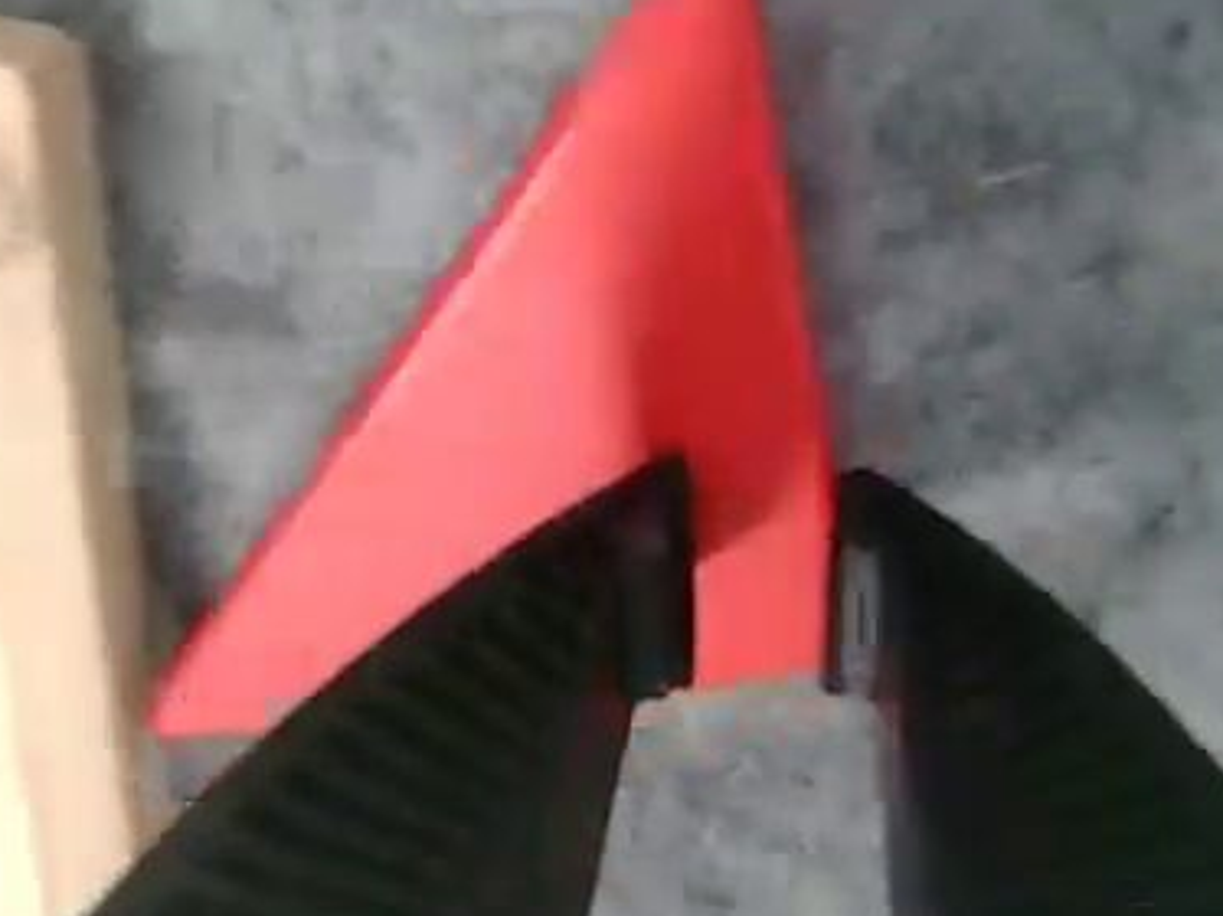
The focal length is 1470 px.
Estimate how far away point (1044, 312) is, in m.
0.114
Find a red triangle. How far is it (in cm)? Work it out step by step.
Pixel: (616, 325)
Opposite edges: (430, 302), (823, 573)
Size in pixels = sqrt((823 - 430)**2 + (573 - 302)**2) = 477 px
True size ~ 3.9 cm
Distance = focal length * true size / size in pixels = 1470 * 3.9 / 477 = 12.0 cm
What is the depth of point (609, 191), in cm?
10.8
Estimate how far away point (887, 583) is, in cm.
11.1
